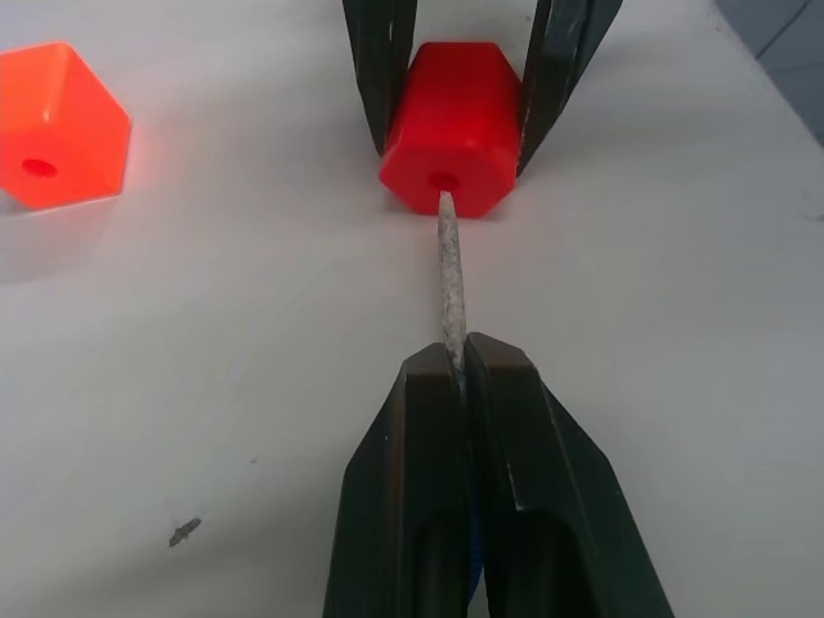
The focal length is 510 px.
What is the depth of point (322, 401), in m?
0.111
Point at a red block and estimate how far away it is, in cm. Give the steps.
Location: (453, 142)
Opposite edges: (446, 189), (465, 42)
Size in the image = √((465 - 446)² + (189 - 42)²) = 148 px
True size ≈ 3.2 cm
Depth = focal length × true size / size in the image = 510 × 3.2 / 148 = 11.0 cm
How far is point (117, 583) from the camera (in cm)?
10.1
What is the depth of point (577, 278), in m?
0.116
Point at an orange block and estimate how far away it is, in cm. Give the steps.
Location: (65, 128)
Opposite edges: (65, 44), (65, 204)
Size in the image = 204 - 44 = 160 px
True size ≈ 4.2 cm
Depth = focal length × true size / size in the image = 510 × 4.2 / 160 = 13.4 cm
